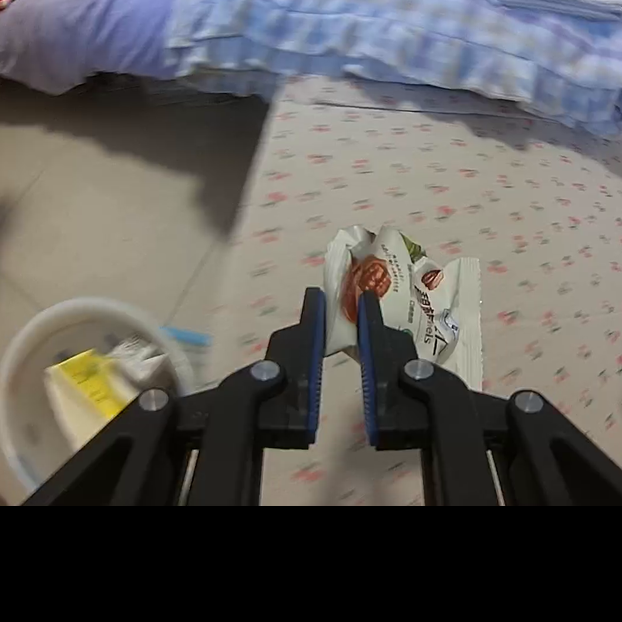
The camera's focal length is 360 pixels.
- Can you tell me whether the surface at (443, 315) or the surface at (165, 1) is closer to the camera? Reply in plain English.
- In the comparison between the surface at (443, 315) and the surface at (165, 1), the closer to the camera is the surface at (443, 315).
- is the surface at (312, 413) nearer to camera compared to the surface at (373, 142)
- yep
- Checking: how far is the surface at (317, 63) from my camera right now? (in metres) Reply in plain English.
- The estimated depth of the surface at (317, 63) from the camera is 0.396 metres.
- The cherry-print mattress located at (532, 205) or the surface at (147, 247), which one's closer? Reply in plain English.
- Weighing the surface at (147, 247) against the cherry-print mattress located at (532, 205) for camera distance, the nearer is the cherry-print mattress located at (532, 205).
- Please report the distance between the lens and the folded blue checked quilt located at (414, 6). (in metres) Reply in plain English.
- Measured from the camera, the folded blue checked quilt located at (414, 6) is 0.324 metres away.
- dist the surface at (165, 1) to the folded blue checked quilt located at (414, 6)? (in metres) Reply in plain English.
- The surface at (165, 1) and the folded blue checked quilt located at (414, 6) are 0.432 metres apart.
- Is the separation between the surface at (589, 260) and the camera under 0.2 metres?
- nope
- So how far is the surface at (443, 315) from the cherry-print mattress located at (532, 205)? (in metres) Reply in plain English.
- The distance of the surface at (443, 315) from the cherry-print mattress located at (532, 205) is about 0.243 metres.
